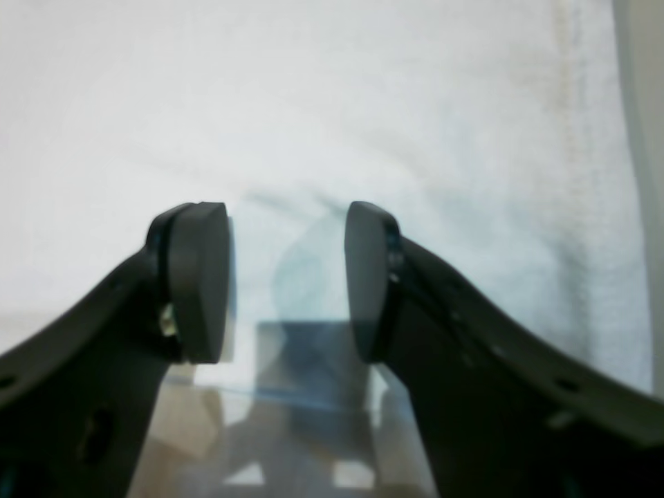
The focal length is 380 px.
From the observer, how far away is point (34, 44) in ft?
0.425

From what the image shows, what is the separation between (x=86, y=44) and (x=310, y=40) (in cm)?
8.1

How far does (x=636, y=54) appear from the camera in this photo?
12.2 cm

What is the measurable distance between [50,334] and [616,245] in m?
0.144

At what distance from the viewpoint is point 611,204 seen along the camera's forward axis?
0.118 metres

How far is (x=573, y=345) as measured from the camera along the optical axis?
0.117 m

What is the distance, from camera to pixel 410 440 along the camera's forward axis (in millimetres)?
115

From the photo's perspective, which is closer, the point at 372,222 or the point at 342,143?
the point at 372,222

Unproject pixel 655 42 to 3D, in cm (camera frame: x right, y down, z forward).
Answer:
(9.9, -6.3, 12.1)

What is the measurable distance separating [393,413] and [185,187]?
100 mm

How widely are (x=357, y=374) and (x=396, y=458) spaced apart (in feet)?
0.090

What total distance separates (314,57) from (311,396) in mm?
113

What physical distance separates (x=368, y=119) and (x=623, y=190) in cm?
8.0

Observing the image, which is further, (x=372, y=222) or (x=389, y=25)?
(x=389, y=25)

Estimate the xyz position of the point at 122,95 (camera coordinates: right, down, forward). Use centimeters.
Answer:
(-7.5, -5.5, 13.1)

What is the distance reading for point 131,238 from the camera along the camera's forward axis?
12.6 centimetres

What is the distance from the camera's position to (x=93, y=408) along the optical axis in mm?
62

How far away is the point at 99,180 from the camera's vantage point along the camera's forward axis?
0.129m

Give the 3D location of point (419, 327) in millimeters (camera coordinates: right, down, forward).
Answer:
(17, 16, 77)

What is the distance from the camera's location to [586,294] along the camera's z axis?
117 millimetres
